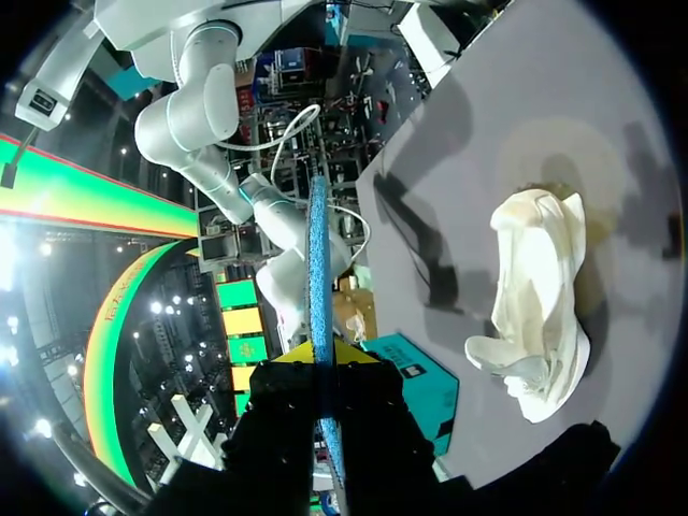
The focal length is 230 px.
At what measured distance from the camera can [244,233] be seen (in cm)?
238.7

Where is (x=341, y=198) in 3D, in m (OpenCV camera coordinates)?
(0.058, -0.633, 2.407)

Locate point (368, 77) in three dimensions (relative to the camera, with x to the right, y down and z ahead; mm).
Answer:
(381, -2113, 2056)

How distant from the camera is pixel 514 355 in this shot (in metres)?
0.161

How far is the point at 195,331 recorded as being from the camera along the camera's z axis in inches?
229.55

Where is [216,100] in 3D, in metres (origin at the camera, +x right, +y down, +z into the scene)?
(-0.181, -0.238, 0.250)

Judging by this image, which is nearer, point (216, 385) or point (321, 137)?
point (321, 137)

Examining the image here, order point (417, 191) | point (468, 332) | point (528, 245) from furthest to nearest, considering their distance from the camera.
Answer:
point (417, 191)
point (468, 332)
point (528, 245)

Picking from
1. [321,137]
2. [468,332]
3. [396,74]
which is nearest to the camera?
[468,332]

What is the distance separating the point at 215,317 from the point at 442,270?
7.490m

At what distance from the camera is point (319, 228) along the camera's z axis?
98mm

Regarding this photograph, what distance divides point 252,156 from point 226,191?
2.075 m

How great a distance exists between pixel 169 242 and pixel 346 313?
4.821 meters

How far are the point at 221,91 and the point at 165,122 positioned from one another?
0.337ft

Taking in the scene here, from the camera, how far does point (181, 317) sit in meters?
5.294

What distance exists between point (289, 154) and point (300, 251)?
231.1 centimetres

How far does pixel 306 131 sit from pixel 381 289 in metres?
2.309

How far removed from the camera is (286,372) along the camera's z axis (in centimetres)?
7.9

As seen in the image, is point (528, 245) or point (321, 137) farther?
point (321, 137)

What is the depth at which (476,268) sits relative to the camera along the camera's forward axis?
1.121 ft

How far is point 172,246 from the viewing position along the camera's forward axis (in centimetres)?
450.0

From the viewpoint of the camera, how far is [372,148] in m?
2.432

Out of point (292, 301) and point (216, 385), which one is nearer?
point (292, 301)
